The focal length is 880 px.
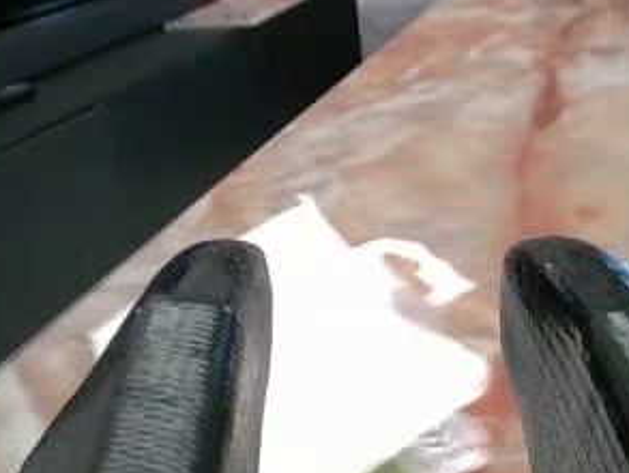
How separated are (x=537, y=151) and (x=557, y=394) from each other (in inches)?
14.14

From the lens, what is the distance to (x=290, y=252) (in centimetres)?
29.6

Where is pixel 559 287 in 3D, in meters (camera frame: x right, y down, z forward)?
(0.023, 0.005, 0.082)

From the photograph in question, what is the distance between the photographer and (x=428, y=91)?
21.35 inches

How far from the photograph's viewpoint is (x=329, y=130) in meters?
0.499

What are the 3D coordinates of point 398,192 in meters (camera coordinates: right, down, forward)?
(0.038, -0.021, 0.401)

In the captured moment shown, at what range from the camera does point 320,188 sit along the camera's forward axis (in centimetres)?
41.7

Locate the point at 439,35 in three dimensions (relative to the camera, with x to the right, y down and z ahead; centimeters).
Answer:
(9.7, -15.8, 67.9)

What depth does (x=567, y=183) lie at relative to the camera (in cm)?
38.4

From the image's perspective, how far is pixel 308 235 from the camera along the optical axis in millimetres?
301

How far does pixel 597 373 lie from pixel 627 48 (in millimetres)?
558

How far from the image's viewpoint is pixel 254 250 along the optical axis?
9.7cm

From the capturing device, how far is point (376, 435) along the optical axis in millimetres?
231

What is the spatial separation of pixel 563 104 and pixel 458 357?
270mm

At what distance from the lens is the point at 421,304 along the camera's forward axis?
0.995 ft

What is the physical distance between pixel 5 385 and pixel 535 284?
24.5 cm

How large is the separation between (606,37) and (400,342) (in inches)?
17.46
